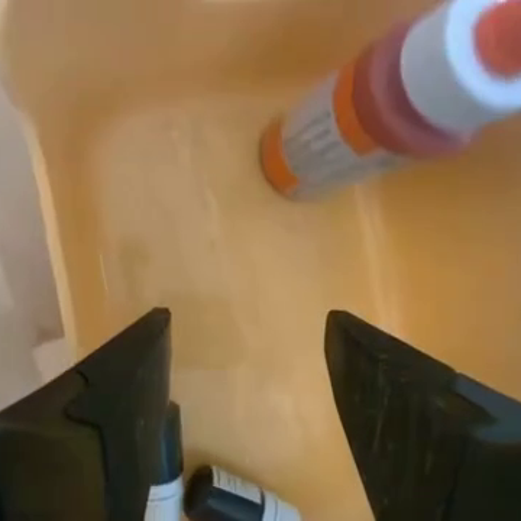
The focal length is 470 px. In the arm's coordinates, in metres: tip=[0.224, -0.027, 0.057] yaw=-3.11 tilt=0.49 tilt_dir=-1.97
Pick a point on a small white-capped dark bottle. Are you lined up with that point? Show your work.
Small white-capped dark bottle: at (226, 497)
Going straight down, the gripper lands at: (191, 324)
Offset right in the picture ≈ 0.010 m
Offset up in the picture ≈ -0.059 m
Picture right, in the arm's axes = (cos(yaw), sin(yaw)) = (cos(-3.11), sin(-3.11)) = (-1.000, -0.032)
Picture up, in the arm's axes = (-sin(yaw), cos(yaw)) = (0.032, -1.000)
Move = offset right × picture right + offset up × picture up = 0.010 × (-1.000, -0.032) + (-0.059) × (0.032, -1.000) = (-0.012, 0.059) m
Goal = tip + move = (0.224, -0.027) + (-0.012, 0.059) = (0.212, 0.032) m
Distance to move = √((-0.012)² + 0.059²) = 0.060 m
Lined up (within 0.02 m)? 0.060 ≥ 0.02, so no
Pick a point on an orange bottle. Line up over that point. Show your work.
Orange bottle: at (377, 100)
Going straight down, the gripper lands at: (191, 324)
Offset right in the picture ≈ 0.032 m
Offset up in the picture ≈ 0.059 m
Picture right, in the arm's axes = (cos(yaw), sin(yaw)) = (cos(-3.11), sin(-3.11)) = (-1.000, -0.032)
Picture up, in the arm's axes = (-sin(yaw), cos(yaw)) = (0.032, -1.000)
Move = offset right × picture right + offset up × picture up = 0.032 × (-1.000, -0.032) + 0.059 × (0.032, -1.000) = (-0.030, -0.060) m
Goal = tip + move = (0.224, -0.027) + (-0.030, -0.060) = (0.194, -0.087) m
Distance to move = √((-0.030)² + (-0.060)²) = 0.067 m
Lined up already (within 0.02 m)? 0.067 ≥ 0.02, so no
